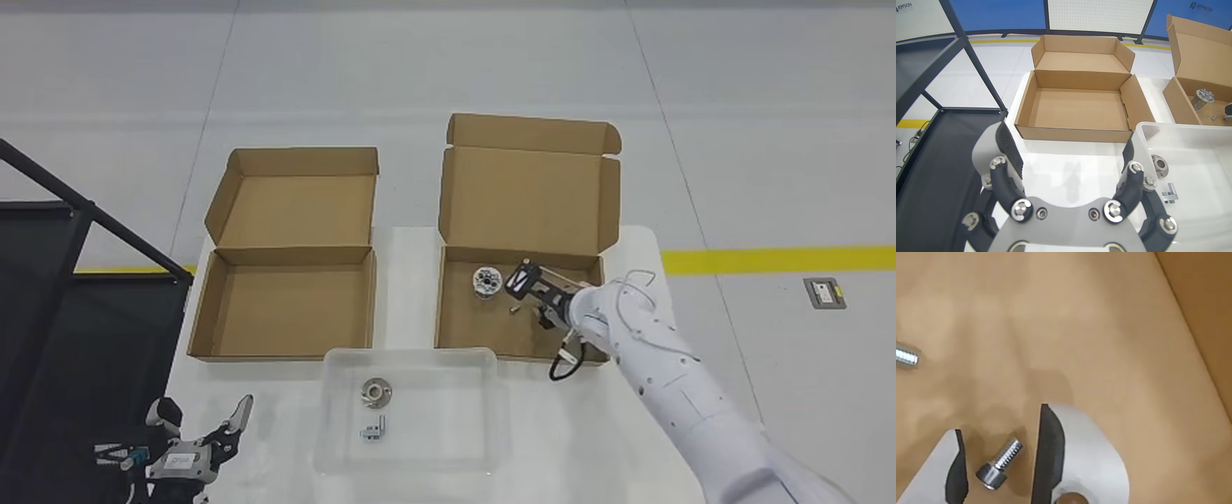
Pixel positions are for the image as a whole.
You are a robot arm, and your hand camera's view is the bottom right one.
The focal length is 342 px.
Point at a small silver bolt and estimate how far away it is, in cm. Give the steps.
Location: (998, 466)
Endpoints: (982, 484), (1022, 446)
Size in pixels = √((1022 - 982)² + (484 - 446)²) = 55 px
Actual size ≈ 2.2 cm
Distance from the camera = focal length · actual size / size in pixels = 342 · 2.2 / 55 = 13.7 cm
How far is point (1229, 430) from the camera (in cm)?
15.8
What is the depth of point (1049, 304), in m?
0.127
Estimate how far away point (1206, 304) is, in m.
0.122
